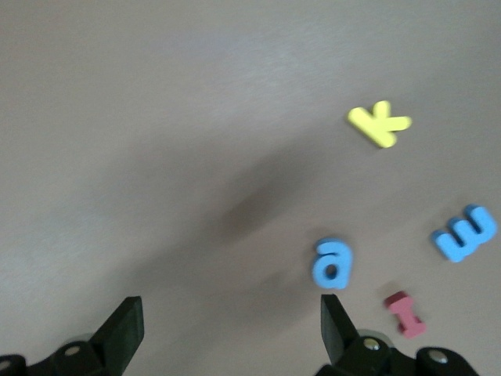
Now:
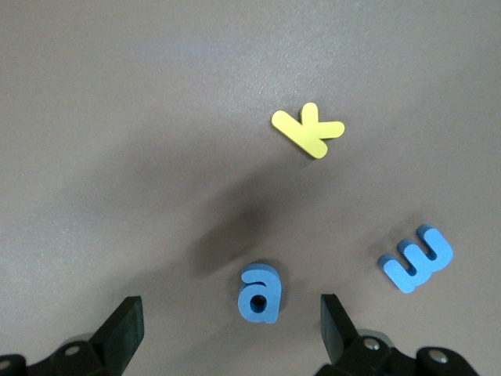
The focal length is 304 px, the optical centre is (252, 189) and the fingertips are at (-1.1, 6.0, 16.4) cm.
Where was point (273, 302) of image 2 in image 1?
[343, 271]
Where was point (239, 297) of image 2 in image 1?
[314, 266]
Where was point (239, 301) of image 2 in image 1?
[314, 271]
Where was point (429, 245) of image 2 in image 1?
[476, 221]
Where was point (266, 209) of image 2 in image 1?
[337, 192]
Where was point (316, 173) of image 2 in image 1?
[382, 160]
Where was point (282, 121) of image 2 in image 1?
[357, 115]
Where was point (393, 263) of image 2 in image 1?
[444, 237]
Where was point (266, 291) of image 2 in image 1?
[338, 260]
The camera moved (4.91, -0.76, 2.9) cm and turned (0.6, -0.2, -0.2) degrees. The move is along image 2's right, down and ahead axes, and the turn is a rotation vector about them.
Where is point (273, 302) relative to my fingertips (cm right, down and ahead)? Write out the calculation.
Match in image 1: (343, 271)
Lens distortion: small
Corrected for the turn = (343, 271) rotated by (-0.6, 0.2, 0.2) degrees = (344, 275)
Parallax in x = 344 - 273 = 71 px
Pixels from centre = 344 - 252 = 92 px
Depth = (focal length * move right - pixels from centre * move ahead) / parallax = (304 * 4.91 - 92 * 2.9) / 71 = (1492.64 - 266.8) / 71 = 1225.84 / 71 = 17.3 cm
Right of the camera = (x - centre x) * depth / focal length = (273 - 252) * 17.3 / 304 = 1.2 cm
Down from the camera = (y - centre y) * depth / focal length = (302 - 189) * 17.3 / 304 = 6.4 cm
Offset = (right, down, depth) - fingertips = (1.2, 6.4, 17.3) - (-1.1, 6.0, 16.4) = (2.3, 0.4, 0.9) cm
Between the fingers? maybe
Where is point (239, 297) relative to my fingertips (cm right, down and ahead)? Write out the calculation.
Match in image 1: (314, 266)
Lens distortion: small
Corrected for the turn = (314, 266) rotated by (-0.6, 0.2, 0.2) degrees = (315, 270)
Parallax in x = 315 - 239 = 76 px
Pixels from centre = 315 - 252 = 63 px
Depth = (focal length * move right - pixels from centre * move ahead) / parallax = (304 * 4.91 - 63 * 2.9) / 76 = (1492.64 - 182.7) / 76 = 1309.94 / 76 = 17.2 cm
Right of the camera = (x - centre x) * depth / focal length = (239 - 252) * 17.2 / 304 = -0.7 cm
Down from the camera = (y - centre y) * depth / focal length = (297 - 189) * 17.2 / 304 = 6.1 cm
Offset = (right, down, depth) - fingertips = (-0.7, 6.1, 17.2) - (-1.1, 6.0, 16.4) = (0.4, 0.1, 0.8) cm
Between the fingers? maybe
